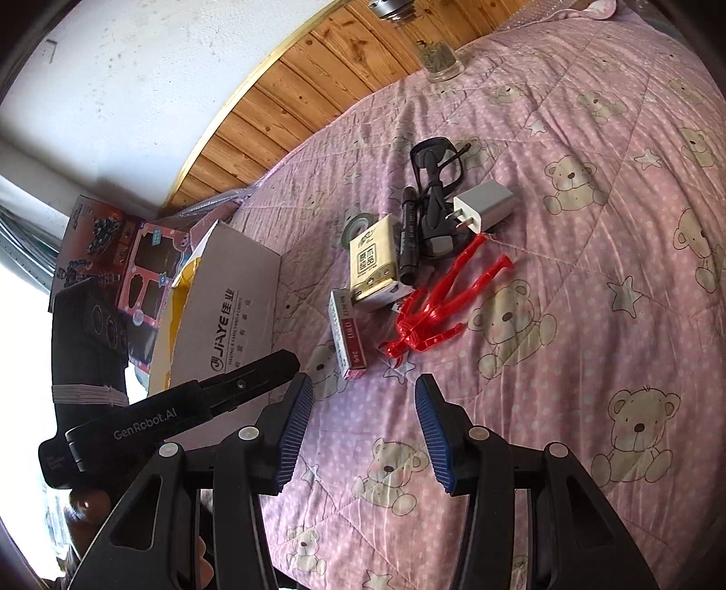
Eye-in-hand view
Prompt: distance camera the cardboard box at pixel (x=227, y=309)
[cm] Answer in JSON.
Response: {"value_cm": 31.3}

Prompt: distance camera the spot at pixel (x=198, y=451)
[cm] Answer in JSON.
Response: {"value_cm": 7.0}

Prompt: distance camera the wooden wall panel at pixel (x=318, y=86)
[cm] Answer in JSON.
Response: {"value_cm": 47.3}

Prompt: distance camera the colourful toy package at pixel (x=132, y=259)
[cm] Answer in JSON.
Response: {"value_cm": 72.2}

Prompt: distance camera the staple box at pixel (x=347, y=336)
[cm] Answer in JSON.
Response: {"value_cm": 21.8}

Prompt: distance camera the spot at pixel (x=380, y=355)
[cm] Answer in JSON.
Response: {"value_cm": 23.1}

